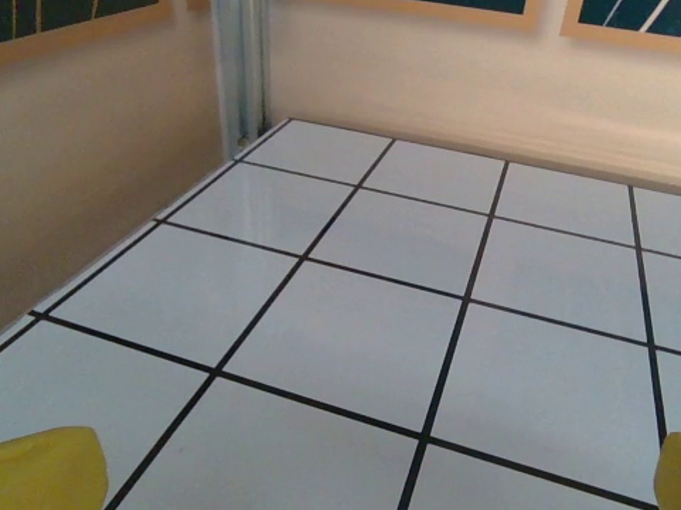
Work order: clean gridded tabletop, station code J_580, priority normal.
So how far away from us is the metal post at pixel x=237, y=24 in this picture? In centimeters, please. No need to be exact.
About 48 cm.

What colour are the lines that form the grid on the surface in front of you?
Black

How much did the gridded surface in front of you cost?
I can't tell from the photo how much it cost.

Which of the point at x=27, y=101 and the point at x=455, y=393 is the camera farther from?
The point at x=27, y=101.

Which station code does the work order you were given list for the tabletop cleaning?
The work order lists station code J_580.

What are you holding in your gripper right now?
Nothing

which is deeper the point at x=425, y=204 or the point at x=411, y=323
The point at x=425, y=204.

